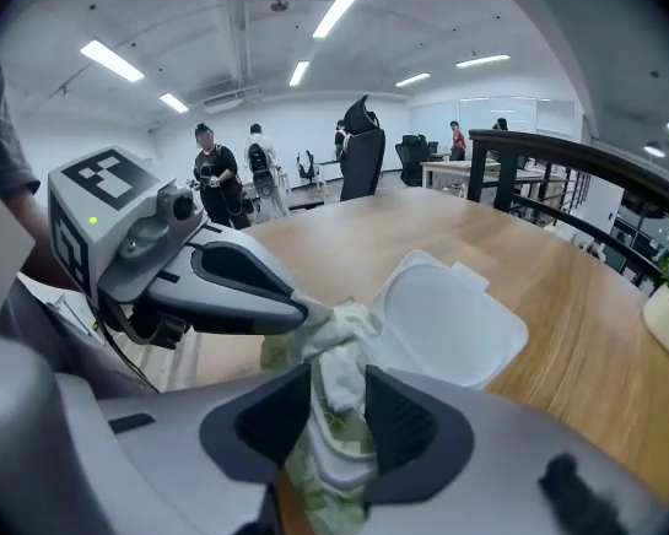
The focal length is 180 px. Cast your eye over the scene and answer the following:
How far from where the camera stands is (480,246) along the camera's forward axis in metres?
0.32

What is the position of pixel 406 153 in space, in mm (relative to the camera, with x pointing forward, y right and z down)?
(2725, 1196, -1908)

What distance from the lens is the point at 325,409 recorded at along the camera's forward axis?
8.9 cm

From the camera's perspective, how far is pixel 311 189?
532.9 centimetres

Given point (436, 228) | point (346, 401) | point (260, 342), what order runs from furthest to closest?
point (436, 228), point (260, 342), point (346, 401)

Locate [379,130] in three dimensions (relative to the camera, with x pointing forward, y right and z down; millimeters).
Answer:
(698, 195, -600)

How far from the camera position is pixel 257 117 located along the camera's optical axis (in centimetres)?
410.4

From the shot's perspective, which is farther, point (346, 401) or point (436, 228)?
point (436, 228)

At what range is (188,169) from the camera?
382.4cm

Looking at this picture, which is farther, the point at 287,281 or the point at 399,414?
the point at 287,281

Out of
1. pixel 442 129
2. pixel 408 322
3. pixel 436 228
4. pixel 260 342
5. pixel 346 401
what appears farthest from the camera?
pixel 442 129

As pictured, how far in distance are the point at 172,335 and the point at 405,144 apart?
3.58 metres

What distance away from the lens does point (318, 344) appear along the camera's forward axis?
0.409 feet

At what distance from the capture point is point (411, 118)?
4.59m

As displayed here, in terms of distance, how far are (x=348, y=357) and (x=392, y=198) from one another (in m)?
0.67

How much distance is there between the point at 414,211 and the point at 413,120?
6329 mm

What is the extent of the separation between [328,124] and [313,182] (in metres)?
1.78

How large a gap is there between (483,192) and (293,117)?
222.82 inches

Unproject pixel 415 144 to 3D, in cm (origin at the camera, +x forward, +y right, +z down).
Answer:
(269.9, 136.5, -211.7)

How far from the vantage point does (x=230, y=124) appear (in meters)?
3.91

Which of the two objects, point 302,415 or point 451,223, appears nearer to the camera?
point 302,415

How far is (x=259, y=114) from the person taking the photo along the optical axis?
409.6cm

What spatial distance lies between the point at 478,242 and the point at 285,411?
42.9cm
